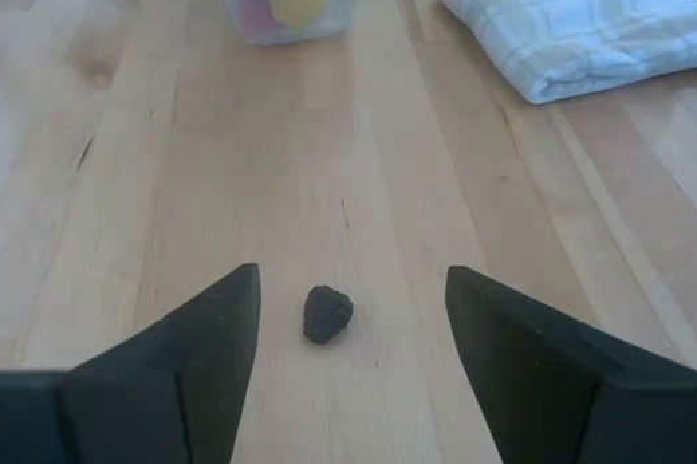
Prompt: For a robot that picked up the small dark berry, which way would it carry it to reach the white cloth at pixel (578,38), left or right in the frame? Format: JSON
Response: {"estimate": "right"}

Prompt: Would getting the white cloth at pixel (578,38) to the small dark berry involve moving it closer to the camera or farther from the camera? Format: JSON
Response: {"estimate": "closer"}

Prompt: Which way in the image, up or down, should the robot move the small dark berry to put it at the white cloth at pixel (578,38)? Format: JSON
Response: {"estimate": "up"}

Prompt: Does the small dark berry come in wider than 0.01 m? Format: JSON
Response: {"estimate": true}

